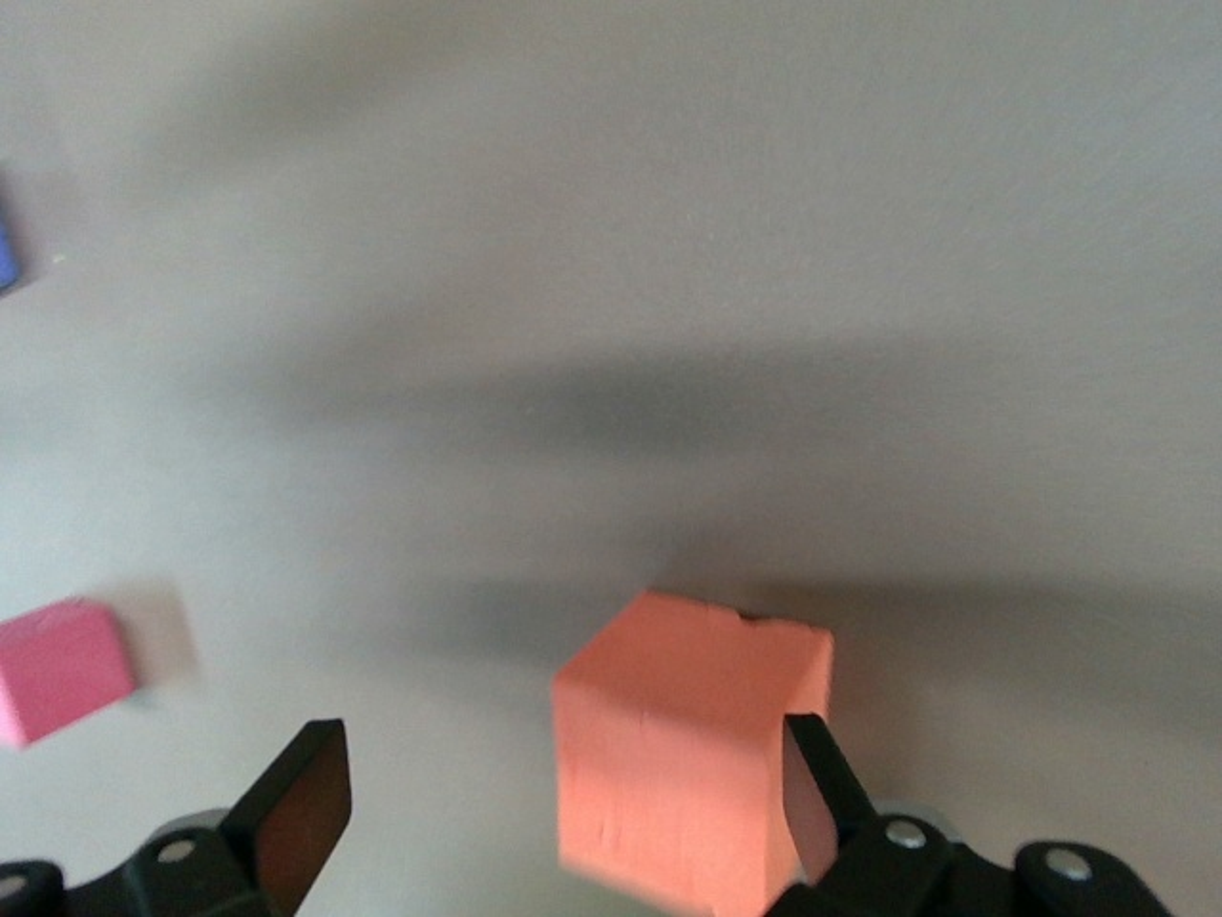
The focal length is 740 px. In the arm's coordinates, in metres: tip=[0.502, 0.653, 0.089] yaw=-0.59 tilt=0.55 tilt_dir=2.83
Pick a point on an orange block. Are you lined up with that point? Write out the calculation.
Orange block: pixel (673, 702)
Where the gripper would land: (720, 584)
Offset right in the picture ~ 0.011 m (measured in the arm's xy plane; from this camera angle, the point appears left of the landing spot)
Offset up in the picture ~ -0.009 m
Picture right, in the arm's axes = (cos(yaw), sin(yaw)) = (cos(-0.59), sin(-0.59)) = (0.831, -0.556)
Picture up, in the arm's axes = (-sin(yaw), cos(yaw)) = (0.556, 0.831)
Move = offset right * picture right + offset up * picture up = 0.011 * (0.831, -0.556) + (-0.009) * (0.556, 0.831) = (0.004, -0.014) m
New position = tip + move = (0.502, 0.653) + (0.004, -0.014) = (0.506, 0.639) m
Distance to move = sqrt(0.004**2 + (-0.014)**2) = 0.015 m
Lined up (within 0.02 m)? 0.015 < 0.02, so yes
